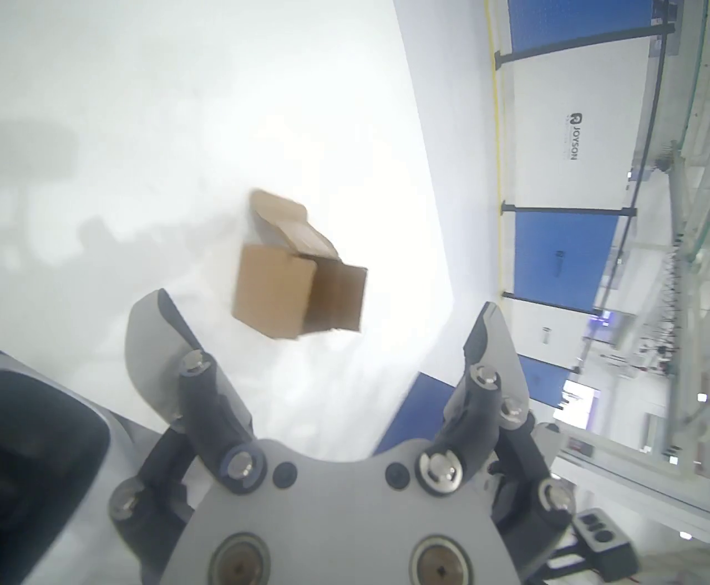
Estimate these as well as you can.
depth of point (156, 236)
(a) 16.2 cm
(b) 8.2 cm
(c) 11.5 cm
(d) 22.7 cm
d
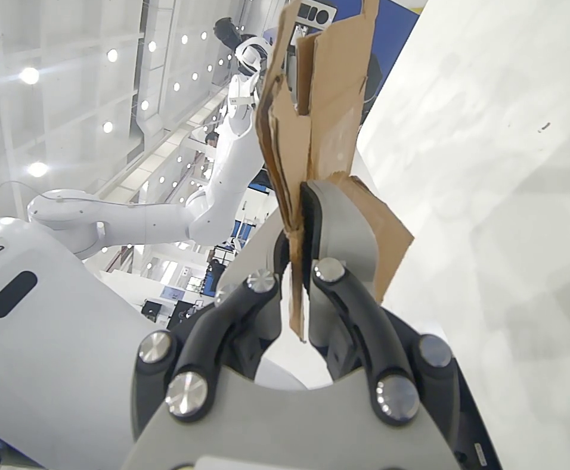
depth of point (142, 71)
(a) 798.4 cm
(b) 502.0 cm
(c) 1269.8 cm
b
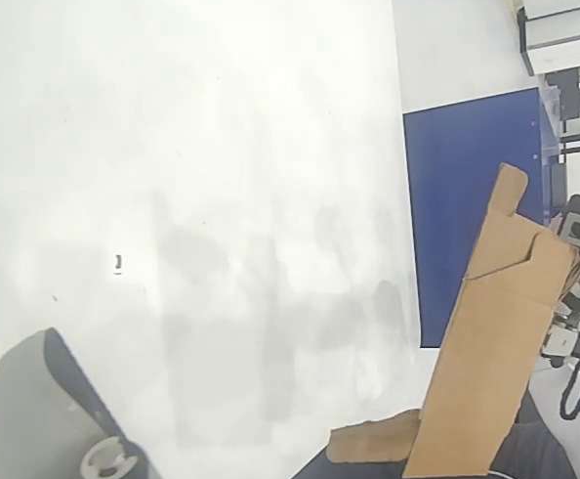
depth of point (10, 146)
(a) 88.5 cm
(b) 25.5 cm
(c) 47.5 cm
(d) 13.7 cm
b
